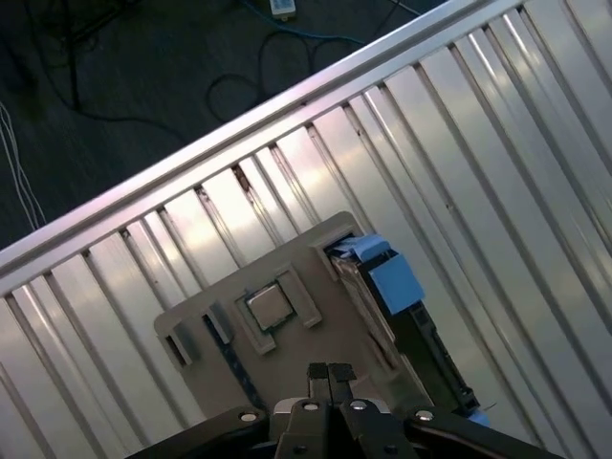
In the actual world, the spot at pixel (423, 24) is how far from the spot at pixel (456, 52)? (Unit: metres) 0.043
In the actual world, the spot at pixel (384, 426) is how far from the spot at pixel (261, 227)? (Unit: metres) 0.267
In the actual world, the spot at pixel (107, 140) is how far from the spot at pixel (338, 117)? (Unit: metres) 1.058
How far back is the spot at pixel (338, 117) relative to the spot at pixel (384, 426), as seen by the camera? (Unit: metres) 0.258
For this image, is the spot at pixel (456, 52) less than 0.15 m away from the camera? nope
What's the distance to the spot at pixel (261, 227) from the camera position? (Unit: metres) 0.354
